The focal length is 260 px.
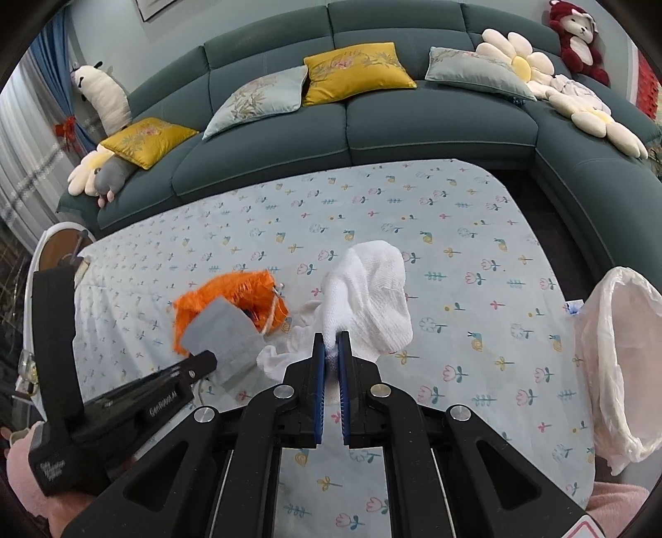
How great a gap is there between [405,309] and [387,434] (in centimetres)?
7.4

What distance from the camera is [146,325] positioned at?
0.31 metres

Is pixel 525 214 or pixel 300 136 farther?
pixel 525 214

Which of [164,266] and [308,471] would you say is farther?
[164,266]

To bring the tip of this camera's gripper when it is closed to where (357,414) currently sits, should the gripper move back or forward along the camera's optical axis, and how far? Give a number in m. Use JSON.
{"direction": "back", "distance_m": 0.057}

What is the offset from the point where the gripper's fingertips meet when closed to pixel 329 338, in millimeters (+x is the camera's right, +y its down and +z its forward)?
(-3, -8, -11)

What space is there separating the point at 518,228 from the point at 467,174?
0.446 ft

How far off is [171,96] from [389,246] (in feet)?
5.55

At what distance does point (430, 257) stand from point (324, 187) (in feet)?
0.70

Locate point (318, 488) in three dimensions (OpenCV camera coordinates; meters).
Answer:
(-0.012, 0.178, 0.164)

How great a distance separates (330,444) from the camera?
188mm

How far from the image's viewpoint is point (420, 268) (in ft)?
0.89

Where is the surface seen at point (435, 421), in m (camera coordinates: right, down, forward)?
(0.033, 0.046, 0.069)

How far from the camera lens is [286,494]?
0.16 meters

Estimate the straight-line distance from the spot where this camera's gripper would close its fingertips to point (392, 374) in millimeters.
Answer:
111

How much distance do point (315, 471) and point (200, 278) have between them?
0.29 m

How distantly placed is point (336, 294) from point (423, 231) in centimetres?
21.8

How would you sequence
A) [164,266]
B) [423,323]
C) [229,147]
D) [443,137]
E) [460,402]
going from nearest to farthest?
1. [460,402]
2. [423,323]
3. [164,266]
4. [443,137]
5. [229,147]

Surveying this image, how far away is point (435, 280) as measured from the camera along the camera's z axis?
25.9cm

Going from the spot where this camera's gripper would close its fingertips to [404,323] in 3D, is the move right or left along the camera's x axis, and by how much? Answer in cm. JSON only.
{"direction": "right", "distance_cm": 3.7}

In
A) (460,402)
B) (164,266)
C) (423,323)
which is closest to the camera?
(460,402)

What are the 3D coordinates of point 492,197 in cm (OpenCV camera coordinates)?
(23.4, -11.9, 31.1)

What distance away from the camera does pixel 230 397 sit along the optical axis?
0.748ft

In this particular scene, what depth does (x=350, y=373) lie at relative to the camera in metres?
0.09

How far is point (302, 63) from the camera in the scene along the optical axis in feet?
2.97

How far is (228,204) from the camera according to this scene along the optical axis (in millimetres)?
438

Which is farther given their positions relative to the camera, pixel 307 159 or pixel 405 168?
pixel 307 159
